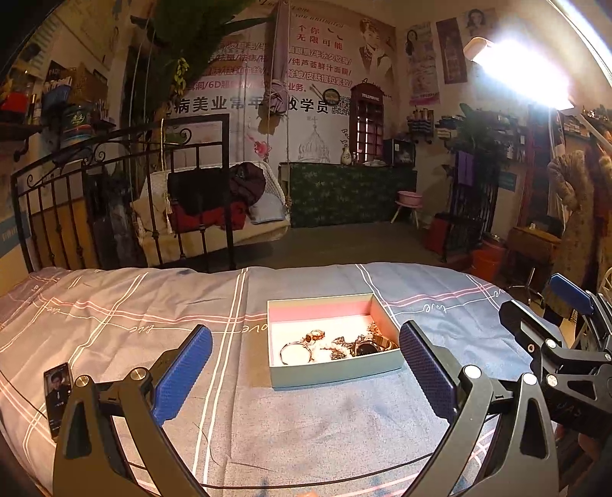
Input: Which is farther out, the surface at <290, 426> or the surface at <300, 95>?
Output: surface at <300, 95>
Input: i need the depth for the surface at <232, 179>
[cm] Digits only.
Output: 170
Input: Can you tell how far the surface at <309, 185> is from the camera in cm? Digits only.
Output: 257
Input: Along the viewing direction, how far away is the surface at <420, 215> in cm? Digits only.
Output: 298
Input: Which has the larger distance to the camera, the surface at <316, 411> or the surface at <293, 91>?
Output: surface at <293, 91>
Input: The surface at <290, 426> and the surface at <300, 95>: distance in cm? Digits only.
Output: 320
